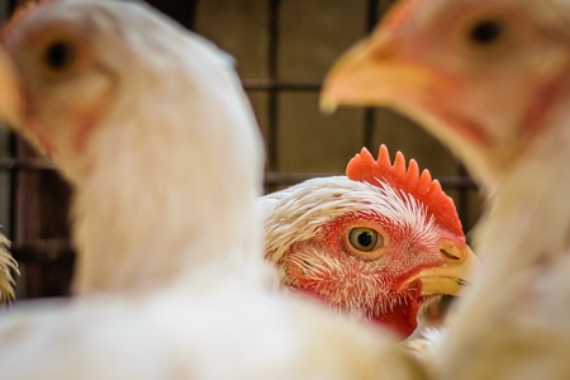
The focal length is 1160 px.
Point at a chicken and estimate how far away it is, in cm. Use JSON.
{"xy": [369, 240], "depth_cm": 35.8}
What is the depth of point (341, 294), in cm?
35.8
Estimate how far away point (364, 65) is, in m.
0.243
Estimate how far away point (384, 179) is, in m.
0.362
